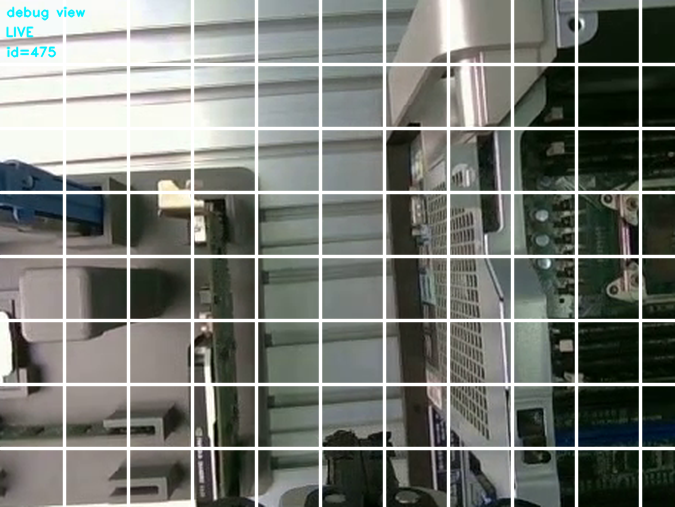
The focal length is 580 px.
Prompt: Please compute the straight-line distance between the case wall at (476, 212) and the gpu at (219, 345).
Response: ~14.6 cm

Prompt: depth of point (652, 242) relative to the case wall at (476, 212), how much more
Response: ~13.1 cm

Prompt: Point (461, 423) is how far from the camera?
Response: ~27.3 cm

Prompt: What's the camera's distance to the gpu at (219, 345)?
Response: ~29.3 cm

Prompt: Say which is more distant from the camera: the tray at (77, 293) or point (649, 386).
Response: point (649, 386)

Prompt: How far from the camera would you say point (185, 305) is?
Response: ~36.3 cm

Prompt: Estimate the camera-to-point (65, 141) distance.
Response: ~36.9 cm

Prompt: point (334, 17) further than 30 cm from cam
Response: yes

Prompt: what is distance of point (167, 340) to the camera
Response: ~36.2 cm

